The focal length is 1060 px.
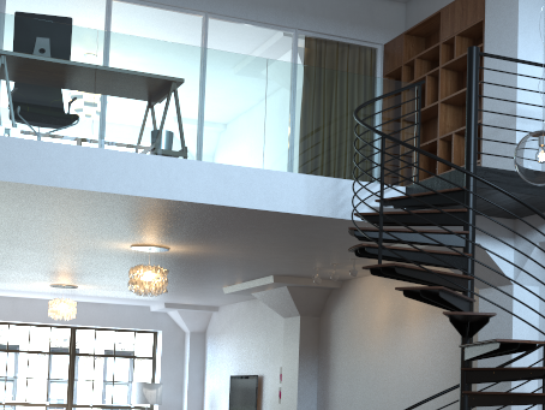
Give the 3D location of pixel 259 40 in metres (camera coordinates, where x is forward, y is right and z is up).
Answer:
(12.82, -0.14, 1.93)

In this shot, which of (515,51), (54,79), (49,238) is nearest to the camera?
(54,79)

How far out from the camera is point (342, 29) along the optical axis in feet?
43.2

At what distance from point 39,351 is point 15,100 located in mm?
11331

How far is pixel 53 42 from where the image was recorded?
8.86 meters

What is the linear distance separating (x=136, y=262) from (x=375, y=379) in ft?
10.9

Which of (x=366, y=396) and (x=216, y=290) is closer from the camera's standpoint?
(x=366, y=396)

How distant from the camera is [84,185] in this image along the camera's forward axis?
8.72m

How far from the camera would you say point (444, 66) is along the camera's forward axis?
11.9 metres

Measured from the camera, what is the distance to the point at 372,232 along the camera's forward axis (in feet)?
28.7

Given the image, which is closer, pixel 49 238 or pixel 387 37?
pixel 49 238

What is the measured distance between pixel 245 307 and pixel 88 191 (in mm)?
9326

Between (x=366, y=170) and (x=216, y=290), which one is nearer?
(x=366, y=170)

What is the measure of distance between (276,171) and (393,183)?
1.18 meters

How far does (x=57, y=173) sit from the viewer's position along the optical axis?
865cm

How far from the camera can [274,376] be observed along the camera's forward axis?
53.6 feet

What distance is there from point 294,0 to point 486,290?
14.8 feet

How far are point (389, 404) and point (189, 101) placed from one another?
529 centimetres

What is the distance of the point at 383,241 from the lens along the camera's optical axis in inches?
353

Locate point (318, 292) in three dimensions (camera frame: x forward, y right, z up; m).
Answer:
(14.67, 0.64, -1.21)

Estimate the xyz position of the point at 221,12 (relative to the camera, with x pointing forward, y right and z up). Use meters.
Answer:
(12.60, -0.59, 2.21)

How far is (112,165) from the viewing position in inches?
348

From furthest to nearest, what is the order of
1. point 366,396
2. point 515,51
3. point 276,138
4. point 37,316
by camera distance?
point 37,316 > point 366,396 > point 515,51 > point 276,138
